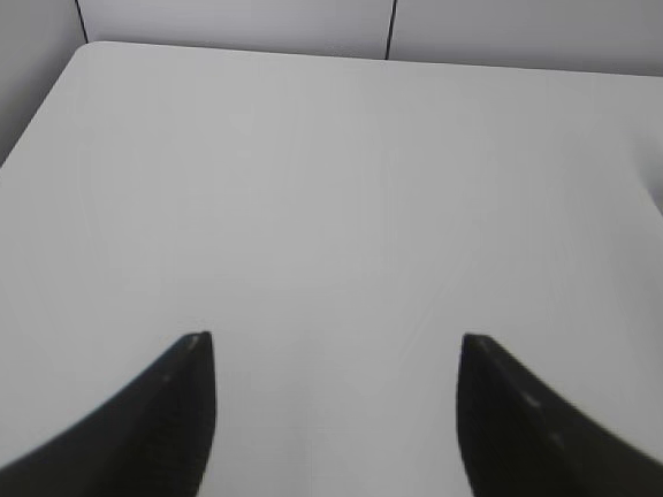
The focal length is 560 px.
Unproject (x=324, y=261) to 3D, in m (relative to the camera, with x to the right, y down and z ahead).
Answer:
(-0.006, 0.011, 0.465)

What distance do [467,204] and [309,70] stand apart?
0.900 ft

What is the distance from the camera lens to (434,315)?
0.43 m

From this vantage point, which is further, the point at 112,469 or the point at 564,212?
the point at 564,212

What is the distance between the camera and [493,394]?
9.9 cm

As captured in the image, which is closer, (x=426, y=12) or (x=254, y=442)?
(x=254, y=442)

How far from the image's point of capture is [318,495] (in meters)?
0.34

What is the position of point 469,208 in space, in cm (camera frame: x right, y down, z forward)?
(12.6, -3.7, 52.1)

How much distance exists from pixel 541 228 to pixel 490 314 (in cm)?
11.7

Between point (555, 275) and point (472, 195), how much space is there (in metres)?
0.11

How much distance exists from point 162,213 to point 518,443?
44.0 centimetres

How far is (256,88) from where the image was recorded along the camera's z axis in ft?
2.10

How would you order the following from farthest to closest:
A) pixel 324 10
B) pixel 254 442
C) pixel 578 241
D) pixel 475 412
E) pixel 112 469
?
1. pixel 324 10
2. pixel 578 241
3. pixel 254 442
4. pixel 475 412
5. pixel 112 469

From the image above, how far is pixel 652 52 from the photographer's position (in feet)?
2.43

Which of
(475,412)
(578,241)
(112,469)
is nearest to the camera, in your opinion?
(112,469)

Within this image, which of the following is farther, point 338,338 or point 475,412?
point 338,338

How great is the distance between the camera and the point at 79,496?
0.07 metres

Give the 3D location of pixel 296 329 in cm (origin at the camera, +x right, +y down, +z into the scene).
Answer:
(-2.6, 5.9, 41.8)

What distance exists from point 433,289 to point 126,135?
1.110ft

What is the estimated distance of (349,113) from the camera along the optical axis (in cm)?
61.8

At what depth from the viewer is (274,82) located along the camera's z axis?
0.65 metres

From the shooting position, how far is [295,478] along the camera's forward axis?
34.7cm

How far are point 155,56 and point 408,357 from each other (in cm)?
48.2
